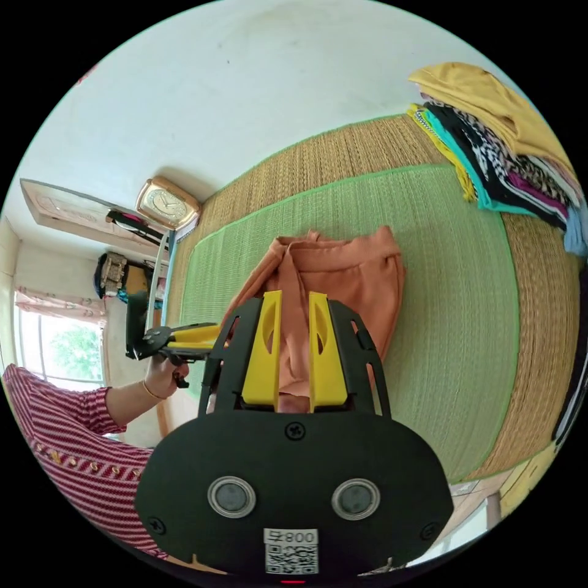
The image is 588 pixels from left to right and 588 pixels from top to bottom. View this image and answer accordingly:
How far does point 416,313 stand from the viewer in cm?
25.2

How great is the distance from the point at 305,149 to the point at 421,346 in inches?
25.38

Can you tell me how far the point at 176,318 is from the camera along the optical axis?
0.76m

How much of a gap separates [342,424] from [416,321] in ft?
0.92

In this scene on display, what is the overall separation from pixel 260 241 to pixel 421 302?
43.6 centimetres

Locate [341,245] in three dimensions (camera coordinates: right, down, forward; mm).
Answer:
(89, -104, 323)

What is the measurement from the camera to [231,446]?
0.04 m

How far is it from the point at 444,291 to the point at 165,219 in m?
1.32

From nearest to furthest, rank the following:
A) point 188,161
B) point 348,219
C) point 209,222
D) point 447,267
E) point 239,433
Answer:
point 239,433 < point 447,267 < point 348,219 < point 188,161 < point 209,222

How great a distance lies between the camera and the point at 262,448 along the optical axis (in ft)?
0.13

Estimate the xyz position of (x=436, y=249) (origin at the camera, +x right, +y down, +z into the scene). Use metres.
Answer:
(0.254, -0.089, 0.242)

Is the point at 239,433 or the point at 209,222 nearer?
the point at 239,433

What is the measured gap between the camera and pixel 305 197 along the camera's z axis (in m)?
0.42

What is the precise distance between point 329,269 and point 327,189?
227mm

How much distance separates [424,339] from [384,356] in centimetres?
7.6

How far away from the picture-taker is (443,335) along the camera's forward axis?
0.723 ft

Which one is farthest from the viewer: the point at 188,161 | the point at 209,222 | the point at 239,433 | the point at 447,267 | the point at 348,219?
the point at 209,222

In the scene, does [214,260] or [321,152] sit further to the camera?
[214,260]

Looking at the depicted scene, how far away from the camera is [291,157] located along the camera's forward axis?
47.1 centimetres

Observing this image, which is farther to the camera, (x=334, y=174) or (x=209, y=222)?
(x=209, y=222)

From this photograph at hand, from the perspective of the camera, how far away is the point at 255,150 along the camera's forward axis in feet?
1.66

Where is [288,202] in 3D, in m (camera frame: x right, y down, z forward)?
(-0.022, -0.275, 0.446)

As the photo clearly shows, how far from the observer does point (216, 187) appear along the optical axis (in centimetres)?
69.2
